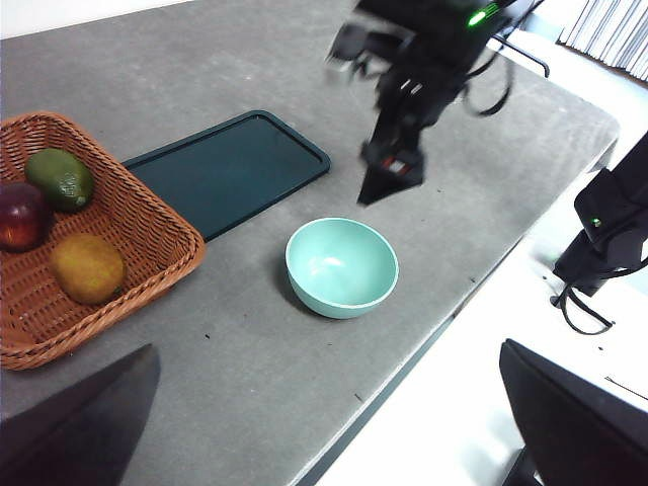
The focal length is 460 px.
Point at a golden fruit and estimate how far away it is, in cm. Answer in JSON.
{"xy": [87, 269], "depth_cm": 41.9}
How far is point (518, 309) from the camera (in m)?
0.55
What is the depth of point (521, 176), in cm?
73.5
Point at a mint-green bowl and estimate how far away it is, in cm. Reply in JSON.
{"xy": [340, 267], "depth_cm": 53.5}
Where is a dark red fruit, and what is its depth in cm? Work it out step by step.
Position in the image: (19, 216)
Opposite edges: (26, 182), (26, 250)
Size in the image = 250 - 182 = 68 px
Real size ≈ 6.7 cm
Distance = focal length × real size / size in the image = 460 × 6.7 / 68 = 45.3 cm
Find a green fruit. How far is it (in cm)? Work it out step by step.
Position in the image: (62, 178)
Opposite edges: (37, 152), (86, 205)
Size in the image = √((86 - 37)² + (205 - 152)²) = 72 px
Real size ≈ 7.4 cm
Distance = focal length × real size / size in the image = 460 × 7.4 / 72 = 47.3 cm
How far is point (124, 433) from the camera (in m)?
0.10
